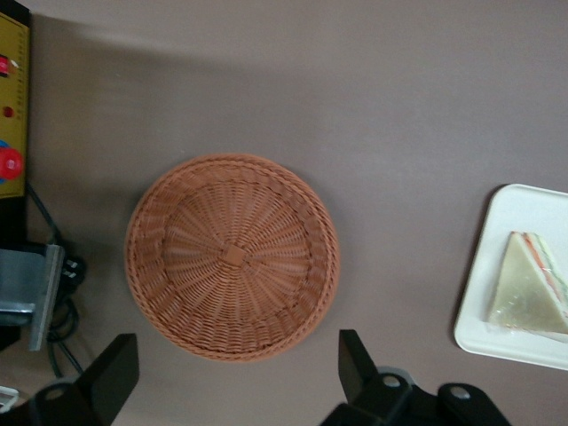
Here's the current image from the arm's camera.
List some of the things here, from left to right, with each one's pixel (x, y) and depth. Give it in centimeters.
yellow control box: [14, 35], 44.3 cm
brown wicker basket: [235, 257], 50.5 cm
wrapped triangle sandwich: [532, 293], 47.7 cm
white rectangular plate: [543, 212], 50.2 cm

